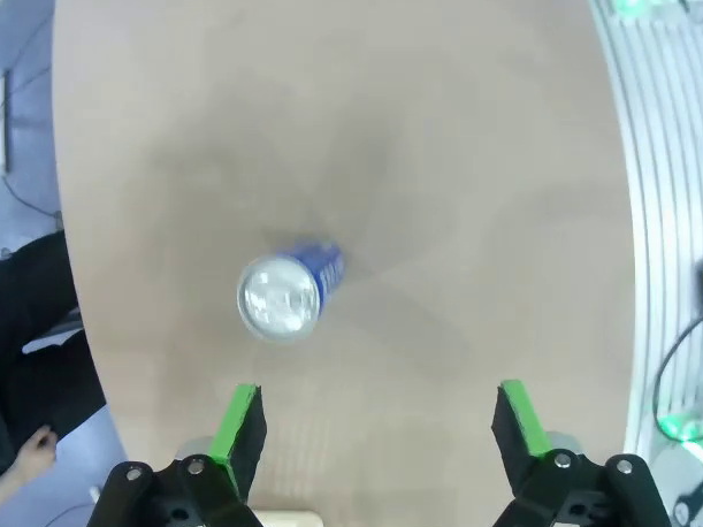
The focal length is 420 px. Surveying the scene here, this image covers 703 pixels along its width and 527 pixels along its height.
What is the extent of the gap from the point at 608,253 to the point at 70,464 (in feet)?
7.232

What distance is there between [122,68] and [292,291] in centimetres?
33.2

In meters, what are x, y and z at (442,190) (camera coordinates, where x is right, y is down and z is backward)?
(0.079, -0.064, -0.355)

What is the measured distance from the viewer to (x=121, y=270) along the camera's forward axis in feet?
1.305

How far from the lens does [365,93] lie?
0.349 m

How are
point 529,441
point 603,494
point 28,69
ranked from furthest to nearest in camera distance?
point 28,69 → point 529,441 → point 603,494

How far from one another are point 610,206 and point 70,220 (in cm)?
56.4

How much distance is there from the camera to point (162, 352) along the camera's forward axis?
0.406 metres

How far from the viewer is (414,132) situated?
13.78 inches

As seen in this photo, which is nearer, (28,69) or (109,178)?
(109,178)

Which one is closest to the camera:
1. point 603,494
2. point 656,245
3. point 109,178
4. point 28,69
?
point 603,494

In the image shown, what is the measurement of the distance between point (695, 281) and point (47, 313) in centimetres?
113.9

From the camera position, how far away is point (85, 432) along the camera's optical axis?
147.8 cm

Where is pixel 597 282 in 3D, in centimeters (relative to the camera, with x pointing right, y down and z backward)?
(23.5, 1.7, -35.1)

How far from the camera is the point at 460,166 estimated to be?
350 mm

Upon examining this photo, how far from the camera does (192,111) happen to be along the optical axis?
0.366 m

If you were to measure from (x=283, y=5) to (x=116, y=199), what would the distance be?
25.9 centimetres

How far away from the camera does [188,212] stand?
14.99 inches

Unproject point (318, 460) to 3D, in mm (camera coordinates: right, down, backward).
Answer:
(-35, 207, -405)

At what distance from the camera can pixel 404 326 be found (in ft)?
1.232

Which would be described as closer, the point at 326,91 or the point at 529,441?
the point at 529,441

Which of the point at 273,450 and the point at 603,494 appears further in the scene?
the point at 273,450

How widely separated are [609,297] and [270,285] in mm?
317
